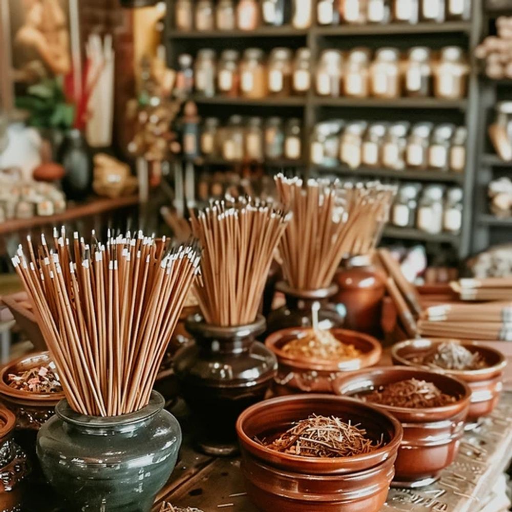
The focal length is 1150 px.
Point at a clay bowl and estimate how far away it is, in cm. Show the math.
Location: (418, 423)
Endpoints: (377, 368), (449, 463)
Size in the image = √((449 − 377)² + (463 − 368)²) = 119 px
Physical size ≈ 13.2 cm
Depth = focal length × physical size ÷ size in the image = 1150 × 13.2 ÷ 119 = 127.6 cm
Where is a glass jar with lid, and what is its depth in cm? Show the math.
Location: (451, 74)
Endpoints: (448, 99), (453, 46)
Size in the image = √((453 − 448)² + (99 − 46)²) = 53 px
Physical size ≈ 13.3 cm
Depth = focal length × physical size ÷ size in the image = 1150 × 13.3 ÷ 53 = 288.6 cm
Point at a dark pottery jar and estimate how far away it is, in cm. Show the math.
Location: (223, 378)
Endpoints: (213, 454), (230, 327)
Size in the image = √((230 − 213)² + (454 − 327)²) = 128 px
Physical size ≈ 14.8 cm
Depth = focal length × physical size ÷ size in the image = 1150 × 14.8 ÷ 128 = 133.0 cm
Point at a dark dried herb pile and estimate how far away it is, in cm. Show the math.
Location: (323, 439)
Endpoints: (264, 441), (382, 440)
Size in the image = √((382 − 264)² + (441 − 440)²) = 118 px
Physical size ≈ 12.1 cm
Depth = focal length × physical size ÷ size in the image = 1150 × 12.1 ÷ 118 = 117.9 cm
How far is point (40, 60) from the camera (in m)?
3.160
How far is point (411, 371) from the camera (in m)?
1.384
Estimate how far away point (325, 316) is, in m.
1.567
